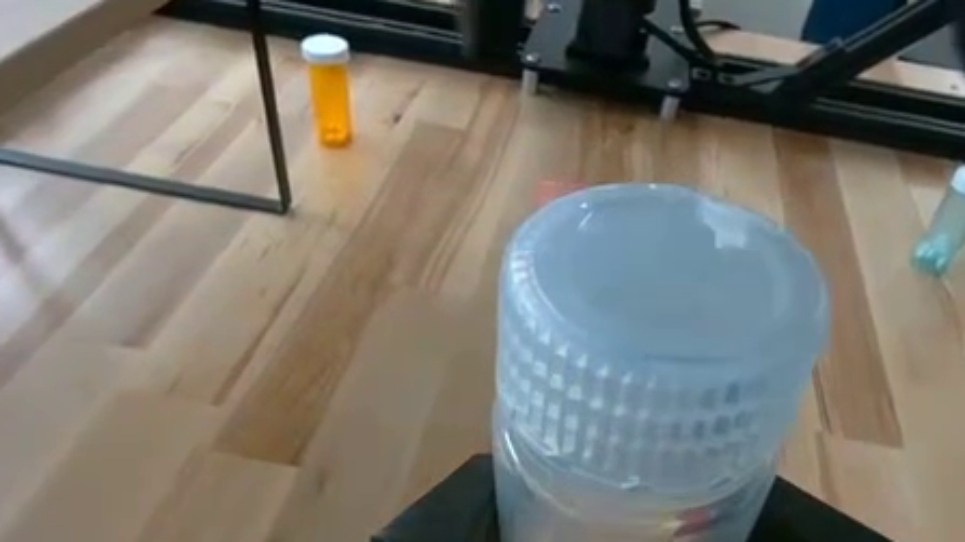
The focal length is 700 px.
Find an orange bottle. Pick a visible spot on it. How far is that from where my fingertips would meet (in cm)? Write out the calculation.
Where the fingertips would meet: at (622, 490), depth ≈ 11.0 cm
Orange bottle: at (324, 48), depth ≈ 41.5 cm
Ahead = object depth - fingertip depth = 41.5 - 11.0 = 30.5 cm
Right of the fingertips ≈ -14.9 cm
Down from the fingertips ≈ -21.0 cm
Distance = √(ahead² + right² + down²) = √(30.5² + (-14.9)² + (-21.0)²) = 39.9 cm
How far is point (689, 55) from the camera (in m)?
0.530
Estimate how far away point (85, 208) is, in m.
0.383
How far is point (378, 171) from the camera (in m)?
0.439
